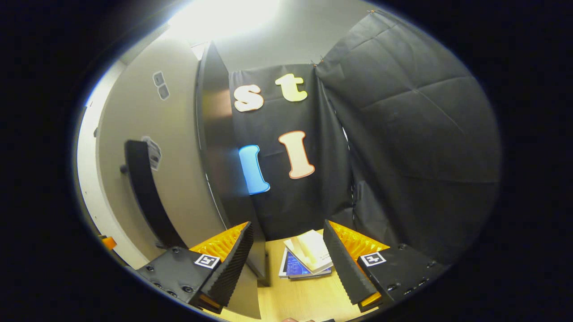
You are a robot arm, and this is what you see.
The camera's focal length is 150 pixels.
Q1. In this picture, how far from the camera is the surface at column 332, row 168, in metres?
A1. 0.879 metres

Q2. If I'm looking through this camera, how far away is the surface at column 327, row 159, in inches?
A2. 35.2 inches

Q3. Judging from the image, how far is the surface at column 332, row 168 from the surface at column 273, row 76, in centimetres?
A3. 87.1 centimetres

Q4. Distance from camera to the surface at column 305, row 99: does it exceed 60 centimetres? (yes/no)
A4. yes

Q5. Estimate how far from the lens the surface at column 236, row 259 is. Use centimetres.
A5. 7.9 centimetres

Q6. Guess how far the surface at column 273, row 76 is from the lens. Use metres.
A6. 0.874 metres

